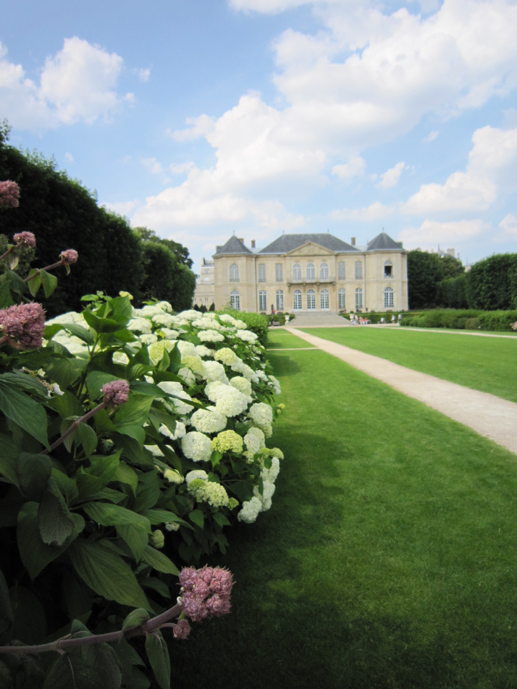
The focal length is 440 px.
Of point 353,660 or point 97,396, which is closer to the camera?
point 97,396

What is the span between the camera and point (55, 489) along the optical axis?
953 millimetres

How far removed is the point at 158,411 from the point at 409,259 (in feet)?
215

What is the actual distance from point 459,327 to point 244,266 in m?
35.6

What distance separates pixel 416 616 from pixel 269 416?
157 cm

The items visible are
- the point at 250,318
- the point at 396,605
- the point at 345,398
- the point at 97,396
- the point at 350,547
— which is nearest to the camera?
the point at 97,396

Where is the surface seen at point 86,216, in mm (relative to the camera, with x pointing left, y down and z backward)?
(4446, -3311, -11414)

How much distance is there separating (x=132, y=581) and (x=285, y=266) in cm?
6076

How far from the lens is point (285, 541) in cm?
321

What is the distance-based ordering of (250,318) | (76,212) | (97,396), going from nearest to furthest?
(97,396), (76,212), (250,318)

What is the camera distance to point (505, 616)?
2439mm

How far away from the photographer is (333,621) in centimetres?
240

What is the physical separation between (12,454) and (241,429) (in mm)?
2226

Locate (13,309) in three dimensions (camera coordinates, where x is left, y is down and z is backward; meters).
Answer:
(0.46, -0.07, -0.83)

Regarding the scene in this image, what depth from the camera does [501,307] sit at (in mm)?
34875

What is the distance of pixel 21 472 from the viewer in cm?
94

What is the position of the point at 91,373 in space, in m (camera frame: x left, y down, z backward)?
(0.54, 0.09, -1.42)

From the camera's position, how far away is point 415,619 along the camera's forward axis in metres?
2.42

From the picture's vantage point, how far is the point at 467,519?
3533mm

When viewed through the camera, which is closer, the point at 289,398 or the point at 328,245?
the point at 289,398

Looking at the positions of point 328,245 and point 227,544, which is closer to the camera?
point 227,544

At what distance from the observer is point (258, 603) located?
2.54 meters

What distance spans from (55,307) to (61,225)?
2.09 metres
